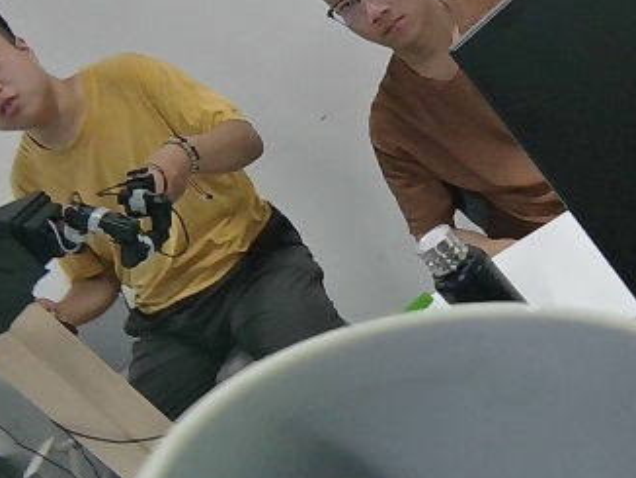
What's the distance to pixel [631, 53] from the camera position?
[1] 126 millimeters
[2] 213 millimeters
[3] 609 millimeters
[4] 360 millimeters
[3] 609 millimeters
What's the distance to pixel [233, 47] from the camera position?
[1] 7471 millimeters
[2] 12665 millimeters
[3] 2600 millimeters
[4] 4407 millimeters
[3] 2600 millimeters
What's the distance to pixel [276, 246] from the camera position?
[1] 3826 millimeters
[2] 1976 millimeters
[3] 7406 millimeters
[2] 1976 millimeters
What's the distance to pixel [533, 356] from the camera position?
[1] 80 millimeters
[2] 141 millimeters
[2] 141 millimeters
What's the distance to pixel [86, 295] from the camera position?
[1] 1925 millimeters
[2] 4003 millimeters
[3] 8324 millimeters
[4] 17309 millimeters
[1] 1925 millimeters
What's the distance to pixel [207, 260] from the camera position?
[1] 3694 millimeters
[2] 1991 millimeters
[2] 1991 millimeters
